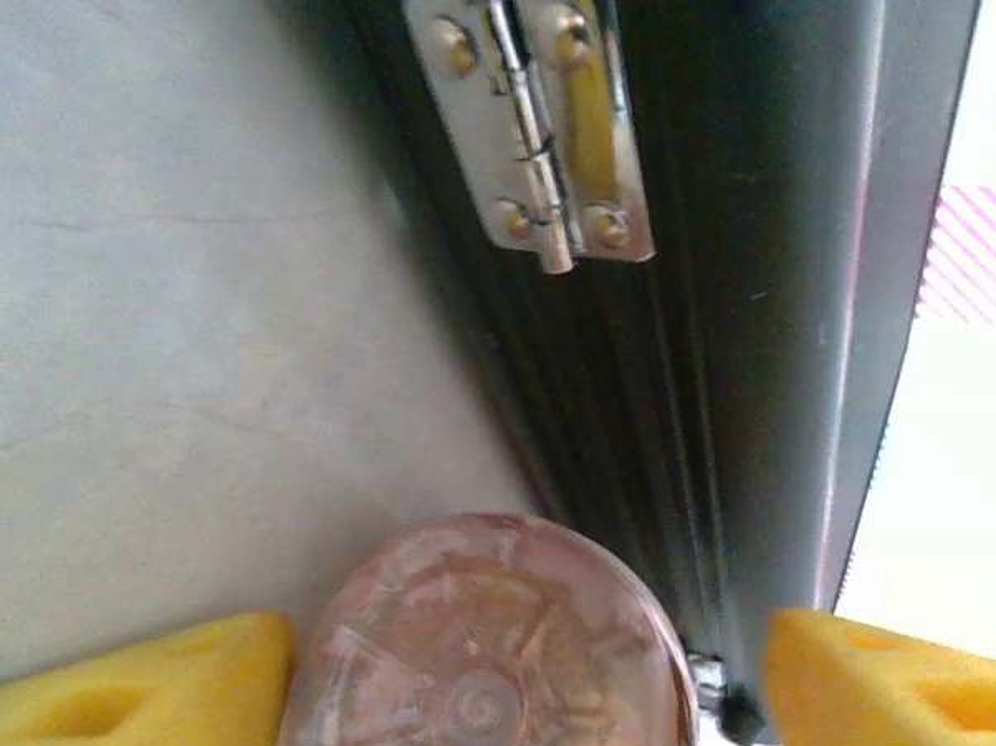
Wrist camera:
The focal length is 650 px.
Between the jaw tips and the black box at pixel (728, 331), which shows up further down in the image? The jaw tips
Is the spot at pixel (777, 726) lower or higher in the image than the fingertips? Lower
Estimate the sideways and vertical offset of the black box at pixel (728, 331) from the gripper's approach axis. Right by 25 mm / up by 45 mm
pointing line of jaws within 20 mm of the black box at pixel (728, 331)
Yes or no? No
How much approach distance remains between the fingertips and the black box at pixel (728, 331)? Around 6 mm
